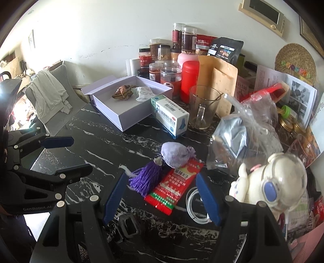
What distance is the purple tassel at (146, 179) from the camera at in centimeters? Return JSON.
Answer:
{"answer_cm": 23.2}
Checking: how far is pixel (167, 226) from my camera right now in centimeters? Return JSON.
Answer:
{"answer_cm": 19.3}
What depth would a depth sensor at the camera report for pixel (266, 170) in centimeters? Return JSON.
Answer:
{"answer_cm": 12.7}
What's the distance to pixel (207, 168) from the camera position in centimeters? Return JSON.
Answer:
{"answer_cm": 27.2}
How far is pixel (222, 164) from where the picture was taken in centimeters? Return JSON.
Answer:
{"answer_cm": 24.3}
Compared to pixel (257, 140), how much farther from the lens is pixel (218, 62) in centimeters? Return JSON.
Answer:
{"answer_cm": 12.3}
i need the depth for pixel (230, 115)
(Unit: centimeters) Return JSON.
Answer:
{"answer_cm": 21.0}
